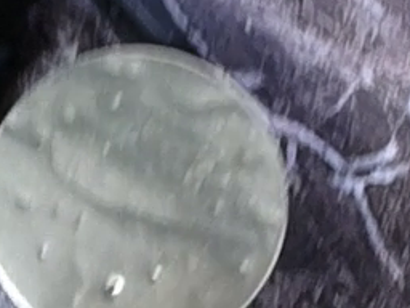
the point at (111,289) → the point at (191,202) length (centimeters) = 3
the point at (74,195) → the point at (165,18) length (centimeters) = 6
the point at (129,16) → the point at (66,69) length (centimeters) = 3
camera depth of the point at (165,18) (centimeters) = 16
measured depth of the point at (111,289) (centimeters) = 14
